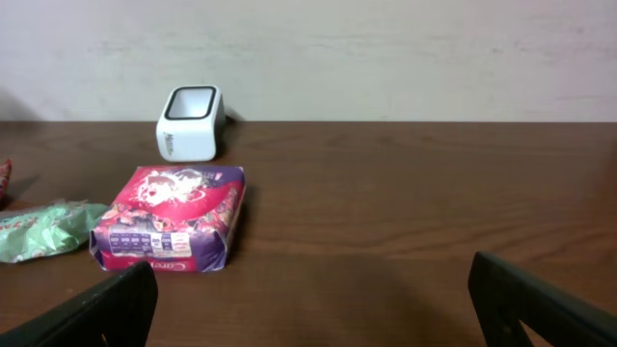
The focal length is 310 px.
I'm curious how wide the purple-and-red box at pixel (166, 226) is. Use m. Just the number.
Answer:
0.122
